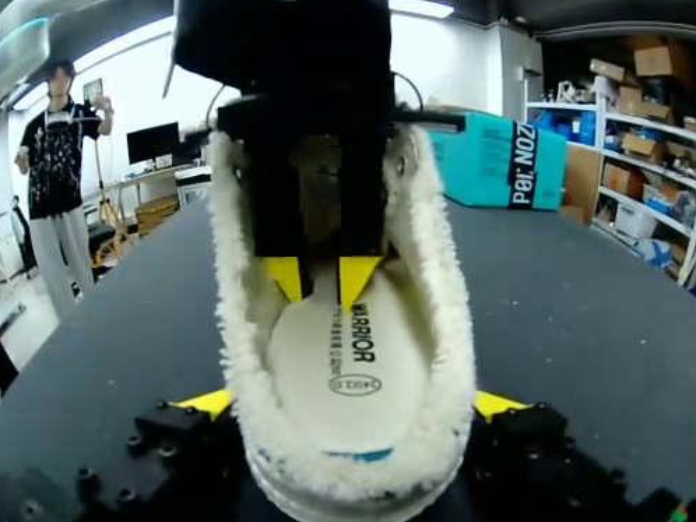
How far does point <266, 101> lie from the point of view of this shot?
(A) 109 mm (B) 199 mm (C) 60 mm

(A)

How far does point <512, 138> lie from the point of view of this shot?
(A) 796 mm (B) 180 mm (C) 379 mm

(C)

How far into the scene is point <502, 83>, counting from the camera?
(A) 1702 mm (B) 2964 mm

(B)

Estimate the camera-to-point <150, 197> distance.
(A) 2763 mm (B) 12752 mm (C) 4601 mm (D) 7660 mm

(A)

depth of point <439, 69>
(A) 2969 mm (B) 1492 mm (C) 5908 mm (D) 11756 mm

(A)

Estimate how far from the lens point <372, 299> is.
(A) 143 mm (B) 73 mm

(A)

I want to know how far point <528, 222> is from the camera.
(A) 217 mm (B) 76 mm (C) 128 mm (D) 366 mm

(D)

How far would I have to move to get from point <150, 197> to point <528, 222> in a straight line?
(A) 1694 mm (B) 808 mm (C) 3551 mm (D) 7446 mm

(C)

